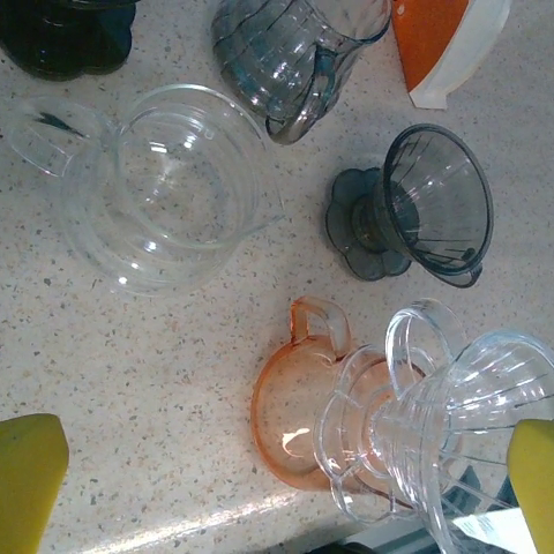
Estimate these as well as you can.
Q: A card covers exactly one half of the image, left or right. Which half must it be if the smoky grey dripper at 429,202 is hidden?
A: right
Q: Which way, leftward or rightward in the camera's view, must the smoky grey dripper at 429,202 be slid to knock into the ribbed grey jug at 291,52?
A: leftward
